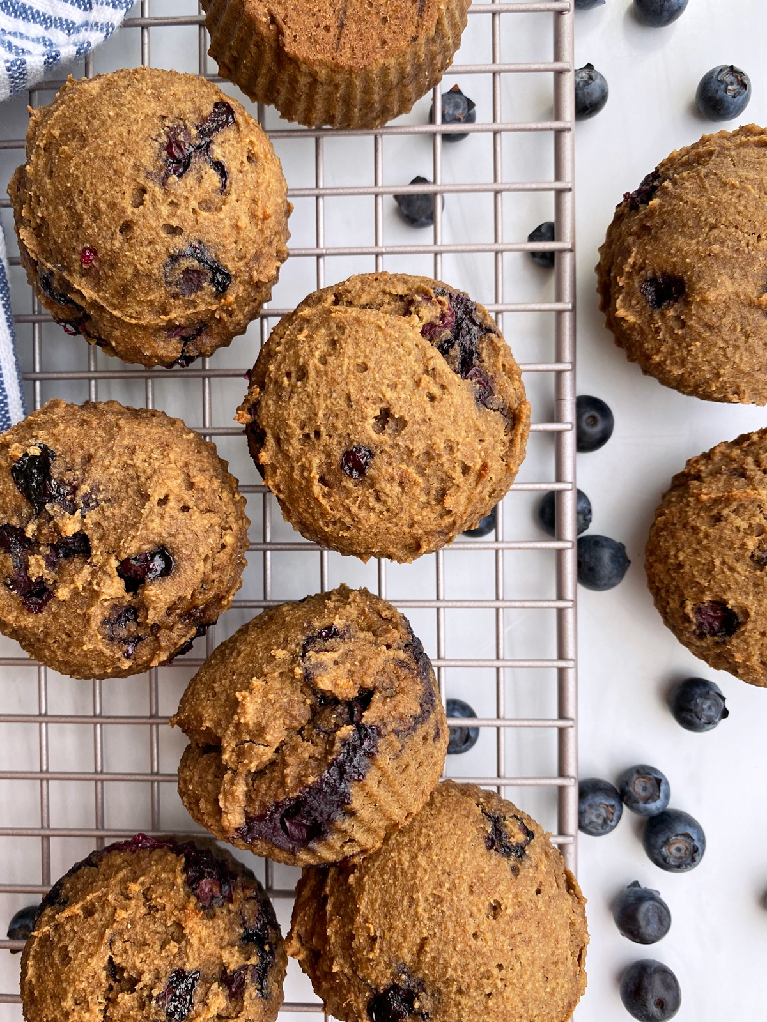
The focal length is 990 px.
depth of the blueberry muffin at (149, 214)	21 centimetres
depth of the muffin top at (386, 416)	21 centimetres
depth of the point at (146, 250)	21 centimetres
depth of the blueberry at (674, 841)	28 centimetres
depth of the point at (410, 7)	23 centimetres
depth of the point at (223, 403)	28 centimetres
